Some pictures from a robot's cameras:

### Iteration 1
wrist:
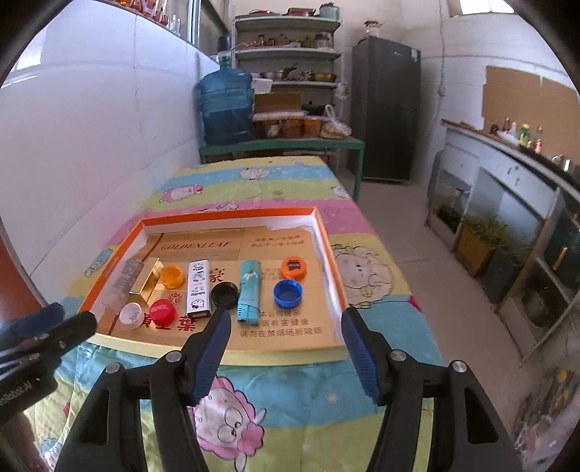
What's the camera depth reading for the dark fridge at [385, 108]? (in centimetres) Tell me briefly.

Depth: 154.2 cm.


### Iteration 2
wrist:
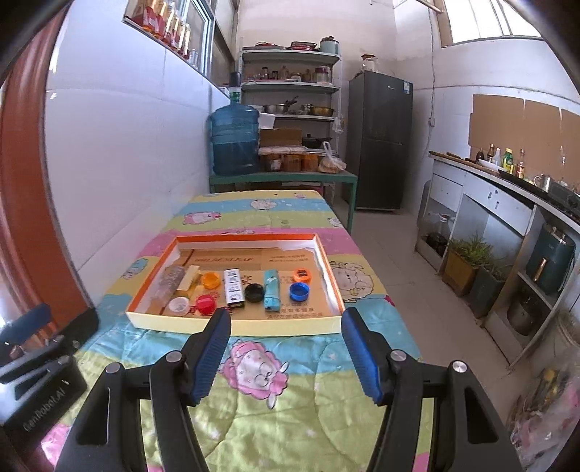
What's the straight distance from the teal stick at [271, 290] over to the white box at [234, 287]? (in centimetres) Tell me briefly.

About 5.7 cm apart.

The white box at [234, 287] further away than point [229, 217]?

No

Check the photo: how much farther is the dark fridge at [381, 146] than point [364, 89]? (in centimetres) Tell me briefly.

Something like 28.7 cm.

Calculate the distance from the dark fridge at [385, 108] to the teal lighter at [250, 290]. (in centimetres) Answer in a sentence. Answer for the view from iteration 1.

It comes to 208.9 cm.


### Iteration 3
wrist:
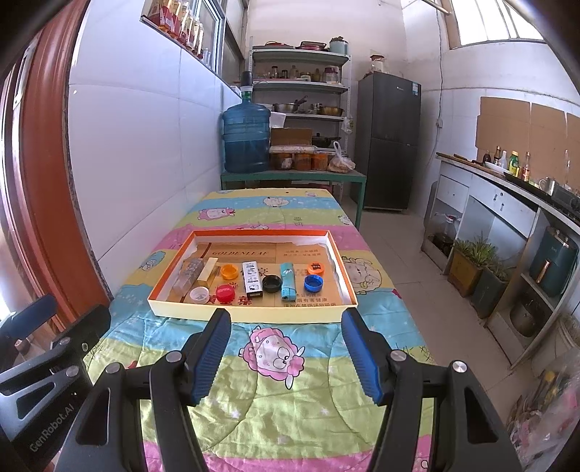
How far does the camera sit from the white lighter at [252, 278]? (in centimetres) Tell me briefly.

Roughly 35.2 cm.

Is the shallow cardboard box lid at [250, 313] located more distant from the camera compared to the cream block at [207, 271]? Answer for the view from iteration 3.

No

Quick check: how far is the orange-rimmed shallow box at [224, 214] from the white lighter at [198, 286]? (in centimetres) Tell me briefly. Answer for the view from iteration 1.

Roughly 14.1 cm.

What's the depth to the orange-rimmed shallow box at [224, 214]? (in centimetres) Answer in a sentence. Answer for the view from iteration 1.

That's 33.2 cm.

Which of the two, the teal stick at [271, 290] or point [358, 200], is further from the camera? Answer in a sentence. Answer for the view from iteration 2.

I think point [358, 200].

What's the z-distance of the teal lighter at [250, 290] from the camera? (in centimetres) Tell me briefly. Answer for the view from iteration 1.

Around 22.7 cm.

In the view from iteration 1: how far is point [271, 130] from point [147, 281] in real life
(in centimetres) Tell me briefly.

Close to 98.4 cm.

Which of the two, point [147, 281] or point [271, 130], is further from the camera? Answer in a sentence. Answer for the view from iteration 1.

Point [271, 130] is further.

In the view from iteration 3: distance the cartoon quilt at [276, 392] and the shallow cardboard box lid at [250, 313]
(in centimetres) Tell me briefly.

Close to 10.9 cm.

